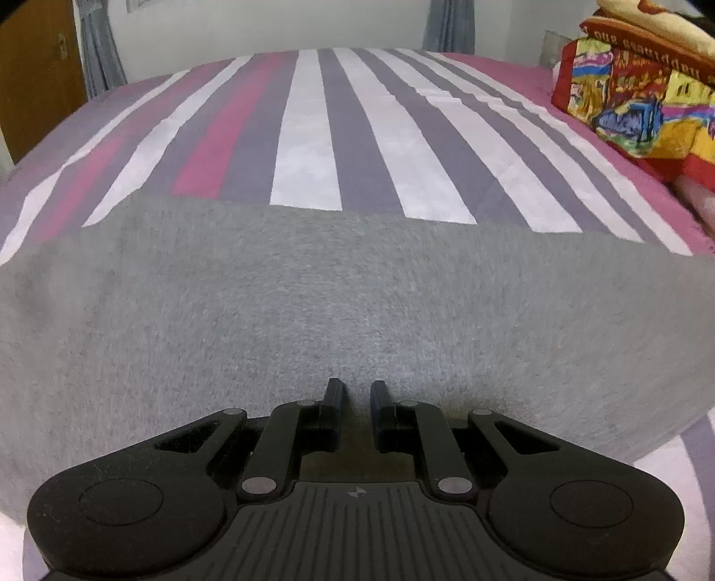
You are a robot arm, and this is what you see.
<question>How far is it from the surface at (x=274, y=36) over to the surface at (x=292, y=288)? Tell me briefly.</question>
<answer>Close to 1759 millimeters.</answer>
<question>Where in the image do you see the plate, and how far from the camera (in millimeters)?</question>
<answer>I can't spot any plate.</answer>
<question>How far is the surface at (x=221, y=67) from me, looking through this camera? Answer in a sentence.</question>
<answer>It's about 701 millimeters away.</answer>
